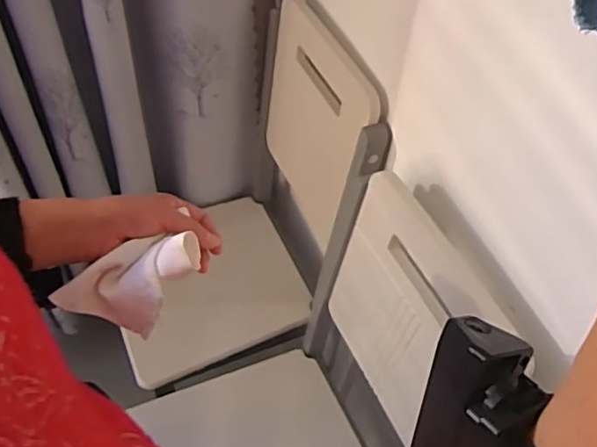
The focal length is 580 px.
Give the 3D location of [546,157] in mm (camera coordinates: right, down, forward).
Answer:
(234, -62, 545)

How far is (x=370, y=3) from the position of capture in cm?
91.4

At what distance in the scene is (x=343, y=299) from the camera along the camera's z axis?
901 mm

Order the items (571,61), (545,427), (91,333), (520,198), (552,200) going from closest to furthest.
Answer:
(545,427), (571,61), (552,200), (520,198), (91,333)

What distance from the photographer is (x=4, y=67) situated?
0.811 meters

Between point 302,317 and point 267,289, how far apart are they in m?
0.093

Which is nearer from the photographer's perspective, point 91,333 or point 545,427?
point 545,427

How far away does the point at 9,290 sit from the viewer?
337 mm

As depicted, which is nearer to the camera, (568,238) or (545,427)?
(545,427)

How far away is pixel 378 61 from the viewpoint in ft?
3.077

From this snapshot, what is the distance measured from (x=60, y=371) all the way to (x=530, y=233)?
0.455 m

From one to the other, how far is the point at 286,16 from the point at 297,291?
1.723ft

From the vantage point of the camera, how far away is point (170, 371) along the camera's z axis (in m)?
1.027

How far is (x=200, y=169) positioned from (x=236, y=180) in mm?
130

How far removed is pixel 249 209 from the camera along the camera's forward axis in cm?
128.3

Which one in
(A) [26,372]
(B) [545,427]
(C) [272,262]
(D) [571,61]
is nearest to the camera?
(B) [545,427]

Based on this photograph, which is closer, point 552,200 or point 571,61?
point 571,61

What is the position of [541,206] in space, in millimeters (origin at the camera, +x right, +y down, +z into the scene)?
(237, -16, 565)

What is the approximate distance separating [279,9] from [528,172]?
0.538m

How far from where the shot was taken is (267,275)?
1177 mm

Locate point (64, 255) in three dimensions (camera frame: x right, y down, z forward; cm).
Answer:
(-19.8, 2.7, 48.4)

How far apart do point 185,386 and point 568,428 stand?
0.921 m

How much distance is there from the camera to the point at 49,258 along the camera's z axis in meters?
0.482
